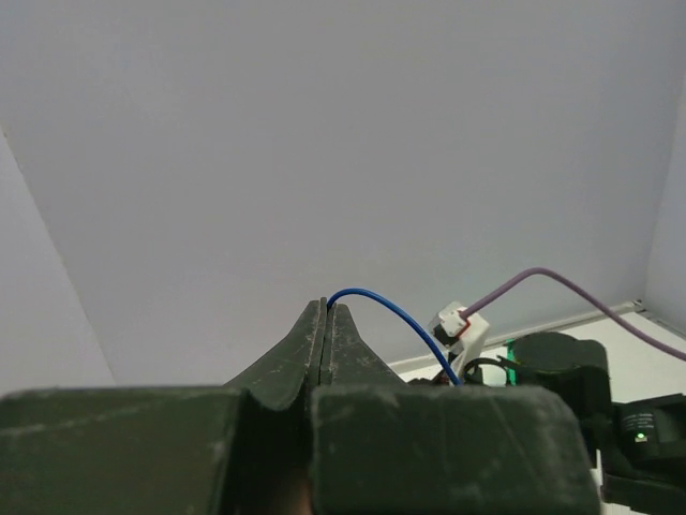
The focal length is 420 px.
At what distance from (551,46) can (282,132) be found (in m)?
0.483

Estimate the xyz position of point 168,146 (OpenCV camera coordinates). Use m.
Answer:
(-0.270, -0.178, 0.635)

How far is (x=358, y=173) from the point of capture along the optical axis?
0.724 m

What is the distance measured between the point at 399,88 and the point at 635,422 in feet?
1.834

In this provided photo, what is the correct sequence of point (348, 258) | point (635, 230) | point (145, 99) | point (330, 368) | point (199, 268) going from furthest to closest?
1. point (635, 230)
2. point (348, 258)
3. point (199, 268)
4. point (145, 99)
5. point (330, 368)

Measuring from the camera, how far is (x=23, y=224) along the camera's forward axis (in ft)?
1.877

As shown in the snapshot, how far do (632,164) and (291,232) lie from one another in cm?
71.1

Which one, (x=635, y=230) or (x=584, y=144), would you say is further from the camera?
(x=635, y=230)

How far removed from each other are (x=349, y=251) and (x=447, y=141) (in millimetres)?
262

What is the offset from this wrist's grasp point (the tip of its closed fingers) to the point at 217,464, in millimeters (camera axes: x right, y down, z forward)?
(-5, 0, -116)

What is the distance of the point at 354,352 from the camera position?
0.097 meters

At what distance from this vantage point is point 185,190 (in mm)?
668

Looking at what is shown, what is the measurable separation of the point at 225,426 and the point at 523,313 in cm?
100.1

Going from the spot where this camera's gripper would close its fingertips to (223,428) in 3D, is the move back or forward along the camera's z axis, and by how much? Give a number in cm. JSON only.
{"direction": "back", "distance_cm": 11.4}

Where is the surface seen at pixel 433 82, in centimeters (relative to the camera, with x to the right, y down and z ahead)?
(14.4, -29.9, 68.9)

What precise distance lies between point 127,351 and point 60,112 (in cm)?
41.0

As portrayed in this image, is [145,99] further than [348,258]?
No

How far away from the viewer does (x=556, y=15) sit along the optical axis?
2.264 ft

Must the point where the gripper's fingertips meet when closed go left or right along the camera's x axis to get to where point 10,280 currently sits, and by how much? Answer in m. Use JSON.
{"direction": "left", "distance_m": 0.414}

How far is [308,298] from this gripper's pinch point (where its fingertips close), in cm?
65.8

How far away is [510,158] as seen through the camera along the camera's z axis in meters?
0.782

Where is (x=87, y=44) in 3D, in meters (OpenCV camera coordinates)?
(-0.346, -0.293, 0.555)

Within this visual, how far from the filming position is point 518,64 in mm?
711

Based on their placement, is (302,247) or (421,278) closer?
(302,247)

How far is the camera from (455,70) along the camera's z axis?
0.689 metres

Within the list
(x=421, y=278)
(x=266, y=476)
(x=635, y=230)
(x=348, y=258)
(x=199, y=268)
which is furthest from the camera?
(x=635, y=230)

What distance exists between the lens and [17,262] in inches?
21.33
